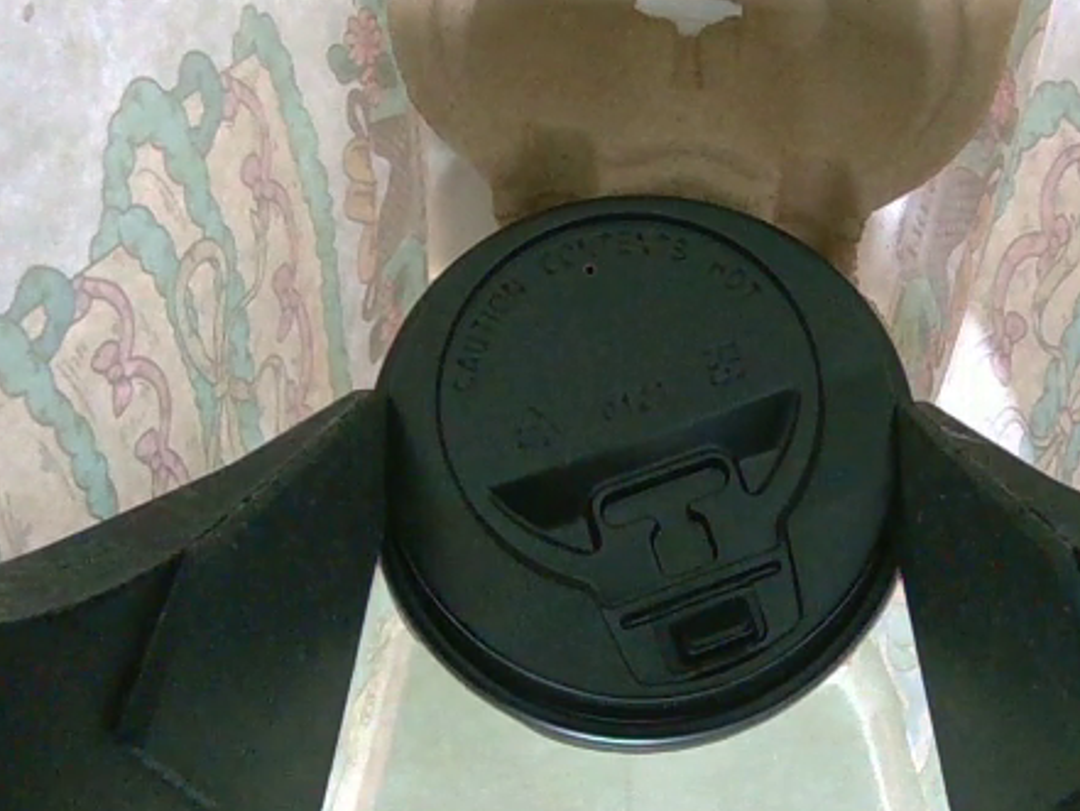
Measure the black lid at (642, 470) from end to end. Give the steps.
Physical size ≈ 7.5 cm
Opposite edges: (642, 199), (642, 746)
Size in pixels = 746 - 199 = 547 px
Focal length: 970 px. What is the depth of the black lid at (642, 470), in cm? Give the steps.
Distance from the camera = focal length * physical size / size in pixels = 970 * 7.5 / 547 = 13.3 cm
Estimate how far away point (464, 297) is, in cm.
14.2
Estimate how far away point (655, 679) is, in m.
0.12
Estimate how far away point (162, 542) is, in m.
0.09
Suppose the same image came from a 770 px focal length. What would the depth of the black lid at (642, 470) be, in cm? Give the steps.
Distance from the camera = focal length * physical size / size in pixels = 770 * 7.5 / 547 = 10.6 cm
